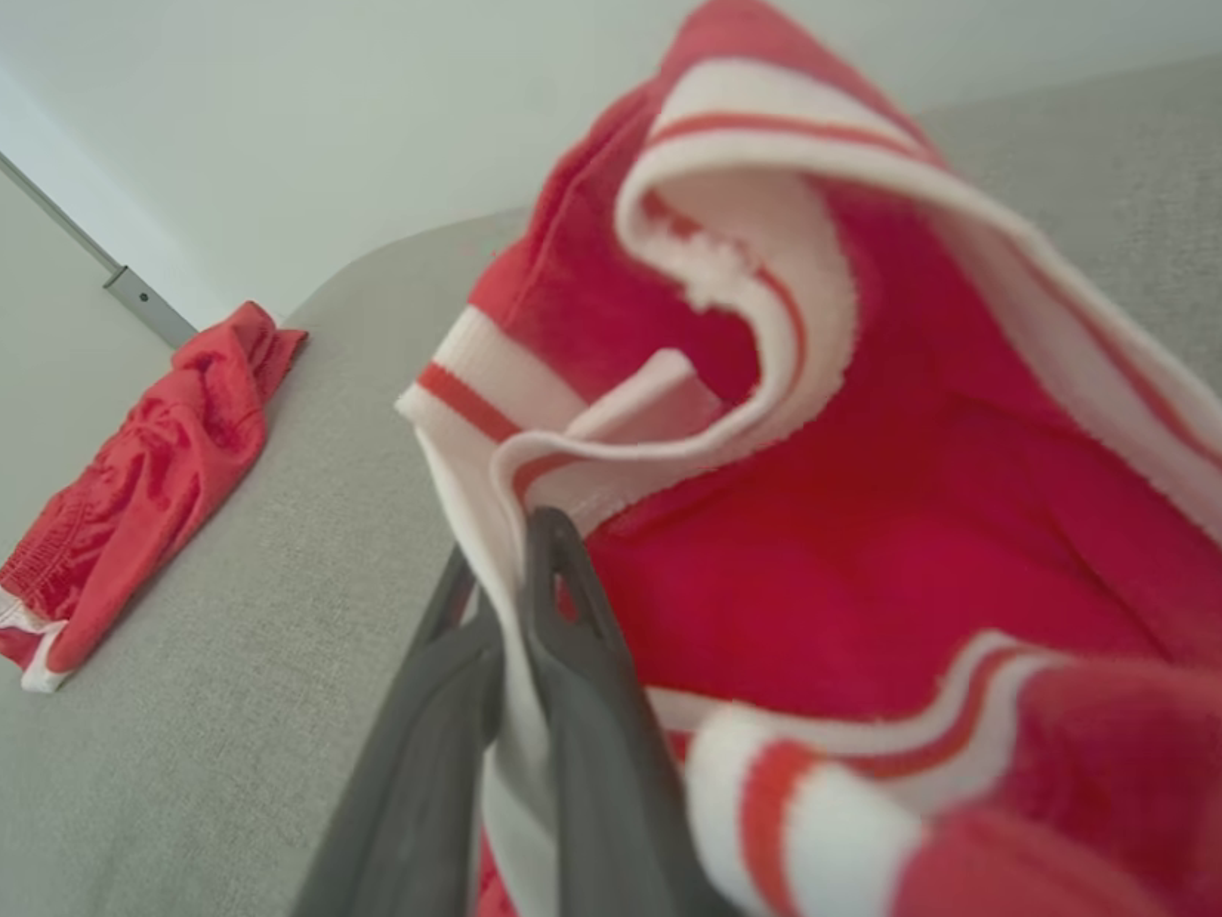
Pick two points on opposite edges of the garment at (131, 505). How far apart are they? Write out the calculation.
Actual size ≈ 25.4 cm
Edges: (4, 655), (282, 329)
Apparent size = √((282 − 4)² + (655 − 329)²) = 428 px
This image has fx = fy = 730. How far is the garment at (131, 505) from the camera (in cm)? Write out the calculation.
Distance from the camera = focal length × actual size ÷ apparent size = 730 × 25.4 ÷ 428 = 43.3 cm
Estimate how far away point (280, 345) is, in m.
0.485
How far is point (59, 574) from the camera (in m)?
0.404
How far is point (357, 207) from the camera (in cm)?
75.1
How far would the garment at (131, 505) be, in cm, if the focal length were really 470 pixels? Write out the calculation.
Distance from the camera = focal length × actual size ÷ apparent size = 470 × 25.4 ÷ 428 = 27.9 cm
